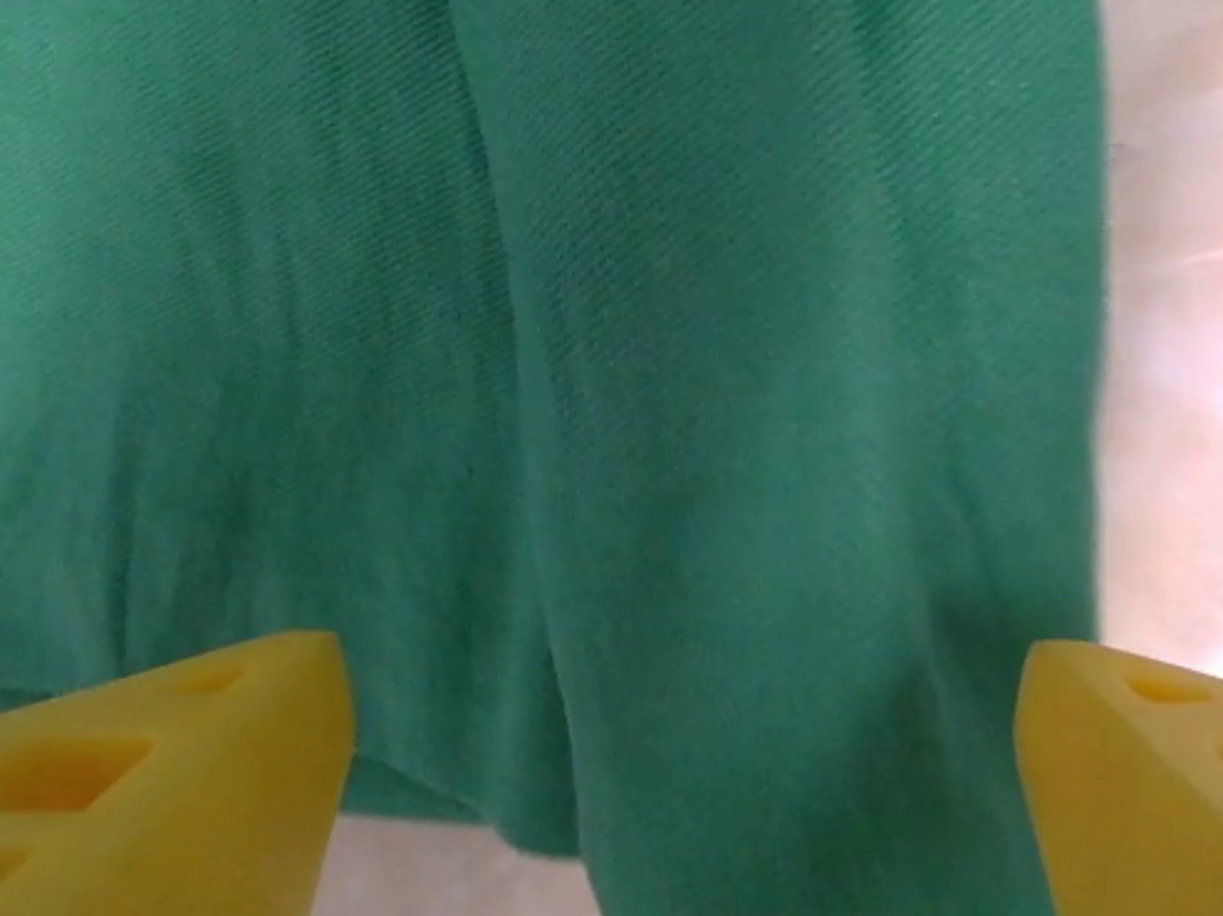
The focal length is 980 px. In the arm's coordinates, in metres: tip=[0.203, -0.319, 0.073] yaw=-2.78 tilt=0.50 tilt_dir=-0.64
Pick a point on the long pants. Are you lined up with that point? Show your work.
Long pants: at (719, 298)
Spot straight below the gripper: (743, 605)
Gap right in the image ≈ -0.003 m
Gap up in the image ≈ 0.037 m
Image right, in the arm's axes = (cos(yaw), sin(yaw)) = (cos(-2.78), sin(-2.78)) = (-0.935, -0.354)
Image up, in the arm's axes = (-sin(yaw), cos(yaw)) = (0.354, -0.935)
Move = gap right * image right + gap up * image up = -0.003 * (-0.935, -0.354) + 0.037 * (0.354, -0.935) = (0.016, -0.034) m
New position = tip + move = (0.203, -0.319) + (0.016, -0.034) = (0.219, -0.353) m
Length of the move = sqrt(0.016^2 + (-0.034)^2) = 0.038 m
Lined up (within 0.02 m)? 0.038 >= 0.02, so no
